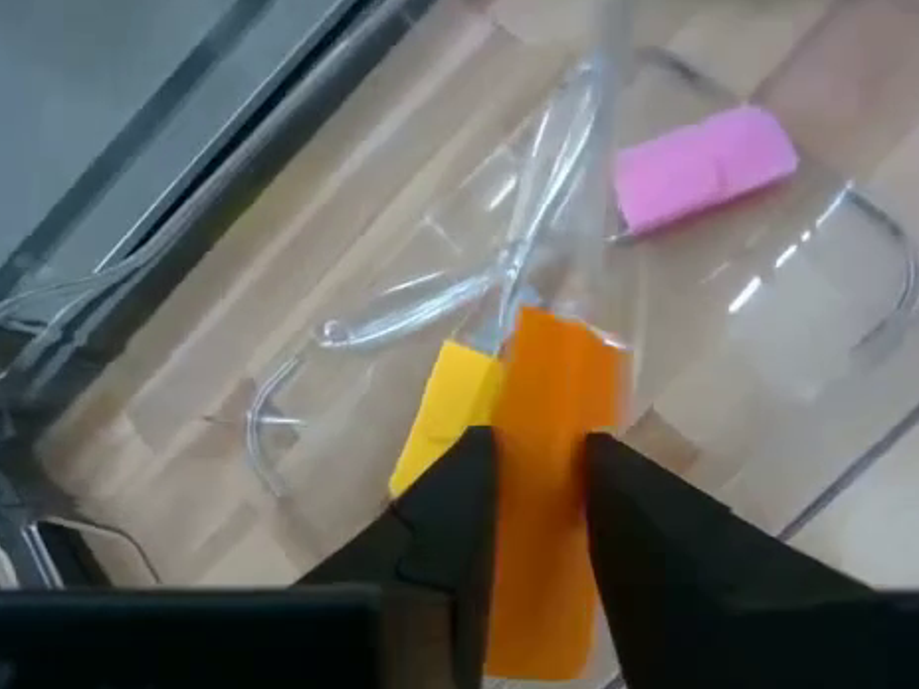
Going straight to the yellow block located at (446, 408) from the pink block located at (702, 165), does the wrist move toward the image's left or right side? Answer in JSON. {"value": "left"}
If the orange block located at (547, 478) and the pink block located at (702, 165) traded places, would the orange block located at (547, 478) end up to the right or left of the pink block located at (702, 165)? Answer in JSON. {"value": "right"}
Which direction should the yellow block located at (446, 408) be pushed, toward the camera or away from the camera, so it ends up the same distance from the lens as the orange block located at (547, 478)? Answer in JSON. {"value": "toward the camera"}
